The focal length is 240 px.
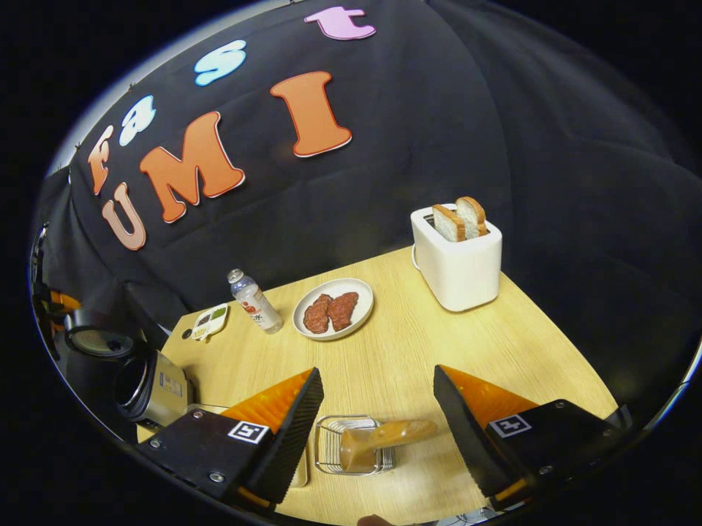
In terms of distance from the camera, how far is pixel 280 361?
0.474 m

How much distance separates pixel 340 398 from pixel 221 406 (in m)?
0.311

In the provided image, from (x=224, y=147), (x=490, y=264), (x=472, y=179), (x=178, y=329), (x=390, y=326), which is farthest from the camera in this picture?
(x=178, y=329)

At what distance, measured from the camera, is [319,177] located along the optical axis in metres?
0.644

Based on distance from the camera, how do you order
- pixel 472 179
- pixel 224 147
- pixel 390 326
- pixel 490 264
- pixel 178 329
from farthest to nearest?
pixel 178 329
pixel 472 179
pixel 224 147
pixel 390 326
pixel 490 264

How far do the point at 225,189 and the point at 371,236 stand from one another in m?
0.508

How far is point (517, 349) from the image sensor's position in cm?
29.4

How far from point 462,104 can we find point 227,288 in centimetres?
112.2

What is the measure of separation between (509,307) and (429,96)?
2.246 ft

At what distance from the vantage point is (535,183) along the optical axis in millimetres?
510

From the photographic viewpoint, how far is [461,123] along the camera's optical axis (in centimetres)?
54.0

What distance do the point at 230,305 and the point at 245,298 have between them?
38.0 centimetres

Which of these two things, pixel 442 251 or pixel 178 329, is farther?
pixel 178 329

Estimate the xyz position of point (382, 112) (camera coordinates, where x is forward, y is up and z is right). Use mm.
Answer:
(538, 488, 78)

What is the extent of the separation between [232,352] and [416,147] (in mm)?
845

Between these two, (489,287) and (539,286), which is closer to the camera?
(489,287)

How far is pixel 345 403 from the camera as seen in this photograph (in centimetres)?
33.4

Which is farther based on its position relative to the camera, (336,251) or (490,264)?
(336,251)

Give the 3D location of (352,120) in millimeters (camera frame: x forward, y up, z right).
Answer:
(550, 458, -7)

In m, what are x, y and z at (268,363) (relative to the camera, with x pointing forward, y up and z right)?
(0.481, -0.264, -0.198)

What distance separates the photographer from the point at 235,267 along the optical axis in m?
0.797

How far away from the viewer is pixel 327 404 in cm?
34.2

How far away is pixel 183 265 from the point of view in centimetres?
78.5
